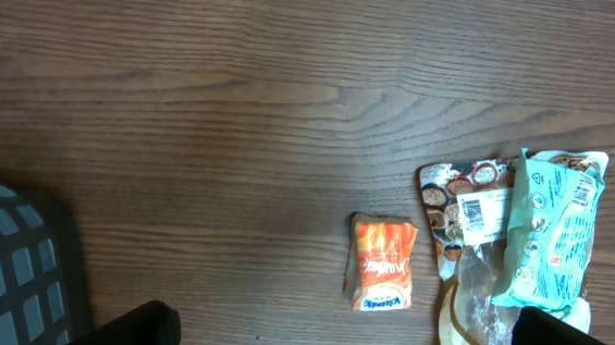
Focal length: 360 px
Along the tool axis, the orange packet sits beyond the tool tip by 163 millimeters.
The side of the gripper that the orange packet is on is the right.
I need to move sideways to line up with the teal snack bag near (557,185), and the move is 161 millimeters to the right.
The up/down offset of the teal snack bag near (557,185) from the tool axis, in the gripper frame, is 36 millimeters down.
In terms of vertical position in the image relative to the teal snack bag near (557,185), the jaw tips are further down.
